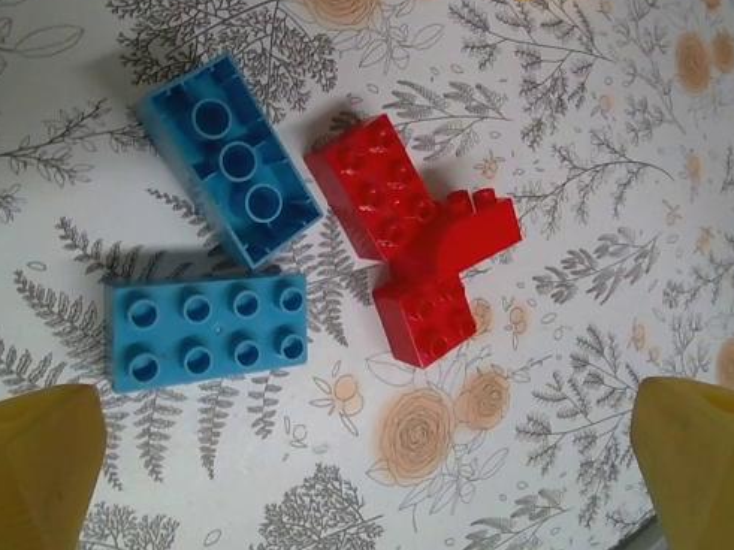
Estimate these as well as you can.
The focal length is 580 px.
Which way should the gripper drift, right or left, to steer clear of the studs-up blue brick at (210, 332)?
right
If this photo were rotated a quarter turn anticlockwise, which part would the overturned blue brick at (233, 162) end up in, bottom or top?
bottom
